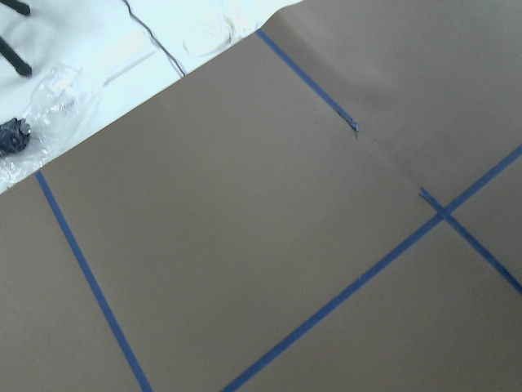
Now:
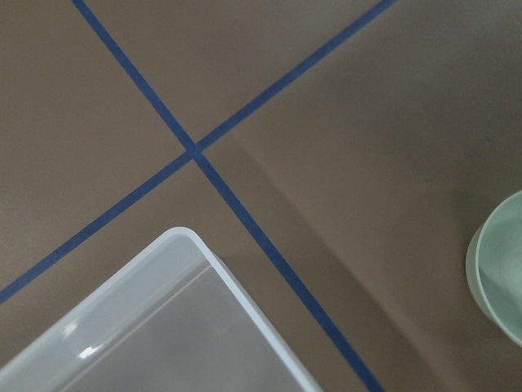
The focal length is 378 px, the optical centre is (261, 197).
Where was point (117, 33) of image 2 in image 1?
[117, 302]
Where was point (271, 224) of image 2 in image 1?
out of view
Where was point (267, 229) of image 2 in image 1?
out of view
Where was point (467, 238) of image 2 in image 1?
out of view
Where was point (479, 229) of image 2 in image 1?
out of view
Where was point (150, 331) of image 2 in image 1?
out of view
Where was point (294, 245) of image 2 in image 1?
out of view
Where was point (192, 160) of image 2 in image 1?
out of view
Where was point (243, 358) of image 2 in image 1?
out of view
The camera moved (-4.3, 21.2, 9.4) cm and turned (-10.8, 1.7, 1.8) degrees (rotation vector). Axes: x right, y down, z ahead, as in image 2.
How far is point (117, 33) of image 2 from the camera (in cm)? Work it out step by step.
Same point in image 1: (117, 302)
Lens distortion: small
Without the rotation = (117, 302) rotated by (10.8, -1.7, -1.8) degrees = (111, 233)
Parallax in y = 233 − 33 = 200 px
Pixels from centre = 233 − 197 = 36 px
Depth = (focal length × move down − pixels from centre × move ahead) / parallax = (378 × 21.2 − 36 × 9.4) / 200 = (8013.6 − 338.4) / 200 = 7675.2 / 200 = 38.4 cm
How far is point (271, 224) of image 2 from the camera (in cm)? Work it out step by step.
Same point in image 1: out of view, so can't triangulate
Depth by eye ≈ 33.2 cm
